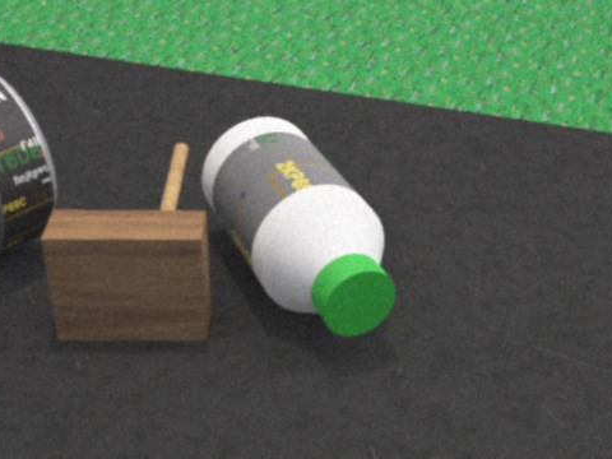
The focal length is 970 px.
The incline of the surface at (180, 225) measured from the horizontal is 0 deg.
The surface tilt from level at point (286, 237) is 56 deg.
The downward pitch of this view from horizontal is 33 deg.
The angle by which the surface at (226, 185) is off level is 64 deg.
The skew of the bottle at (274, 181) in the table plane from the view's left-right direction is 67 deg.
